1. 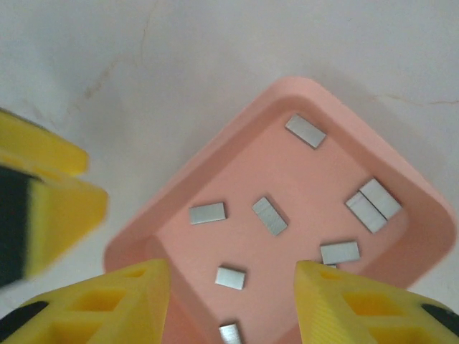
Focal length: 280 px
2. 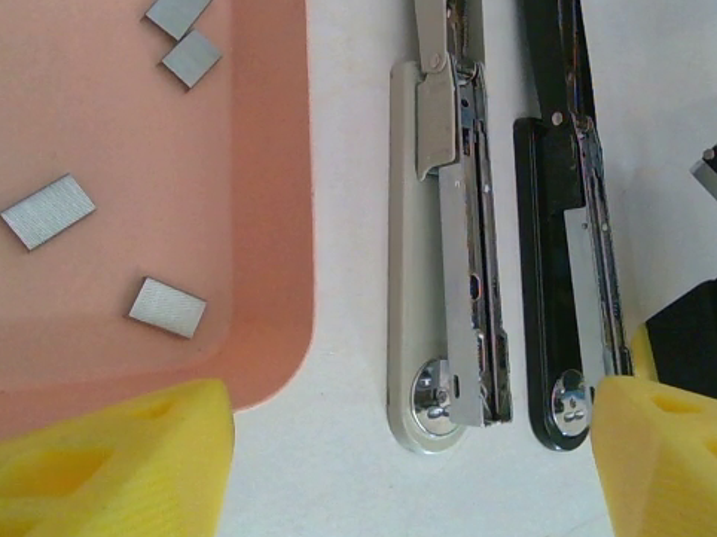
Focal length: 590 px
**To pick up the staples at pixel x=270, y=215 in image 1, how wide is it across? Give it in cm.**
1.3 centimeters

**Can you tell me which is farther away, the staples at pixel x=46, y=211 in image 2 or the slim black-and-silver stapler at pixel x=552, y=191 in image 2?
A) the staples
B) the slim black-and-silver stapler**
B)

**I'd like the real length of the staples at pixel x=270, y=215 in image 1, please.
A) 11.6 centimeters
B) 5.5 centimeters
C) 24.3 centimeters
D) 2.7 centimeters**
D)

